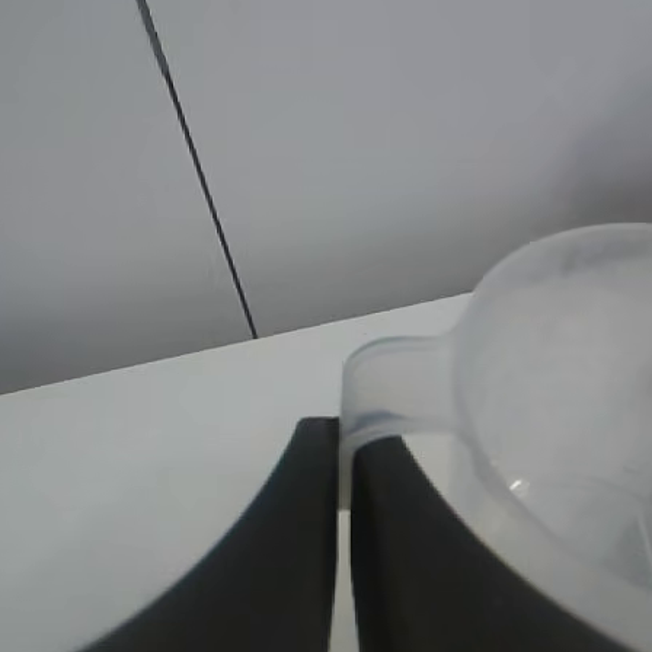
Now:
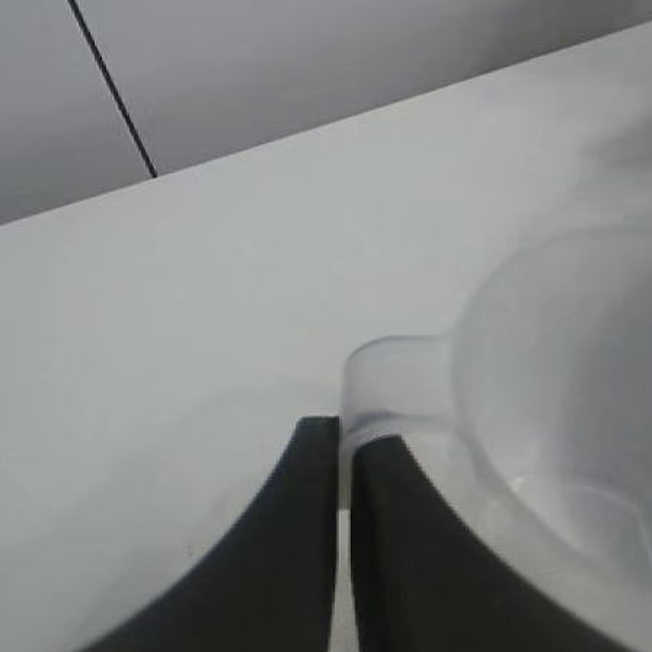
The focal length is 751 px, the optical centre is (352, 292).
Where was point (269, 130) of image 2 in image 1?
[356, 304]
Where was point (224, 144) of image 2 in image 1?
[316, 314]
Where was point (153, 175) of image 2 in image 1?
[254, 336]
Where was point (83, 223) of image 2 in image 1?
[189, 379]
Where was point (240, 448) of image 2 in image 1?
hidden
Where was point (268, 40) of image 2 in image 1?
[361, 233]
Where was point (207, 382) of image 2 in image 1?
hidden
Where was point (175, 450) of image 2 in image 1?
hidden
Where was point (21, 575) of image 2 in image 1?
out of view
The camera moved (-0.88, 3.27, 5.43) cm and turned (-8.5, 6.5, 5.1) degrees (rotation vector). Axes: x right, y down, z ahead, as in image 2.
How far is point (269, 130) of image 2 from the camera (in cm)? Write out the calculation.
In image 1: (356, 304)
Lens distortion: small
With the camera's turn undone = (356, 304) rotated by (8.5, -6.5, -5.1) degrees = (266, 195)
Parallax in y = 195 - 130 = 65 px
Pixels from centre = 195 - 292 = -97 px
Depth = (focal length * move down - pixels from centre * move ahead) / parallax = (751 * 3.27 - (-97) * 5.43) / 65 = (2455.77 - (-526.71)) / 65 = 2982.48 / 65 = 45.9 cm
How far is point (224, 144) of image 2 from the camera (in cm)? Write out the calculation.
In image 1: (316, 314)
Lens distortion: small
With the camera's turn undone = (316, 314) rotated by (8.5, -6.5, -5.1) degrees = (226, 209)
Parallax in y = 209 - 144 = 65 px
Pixels from centre = 209 - 292 = -83 px
Depth = (focal length * move down - pixels from centre * move ahead) / parallax = (751 * 3.27 - (-83) * 5.43) / 65 = (2455.77 - (-450.69)) / 65 = 2906.46 / 65 = 44.7 cm
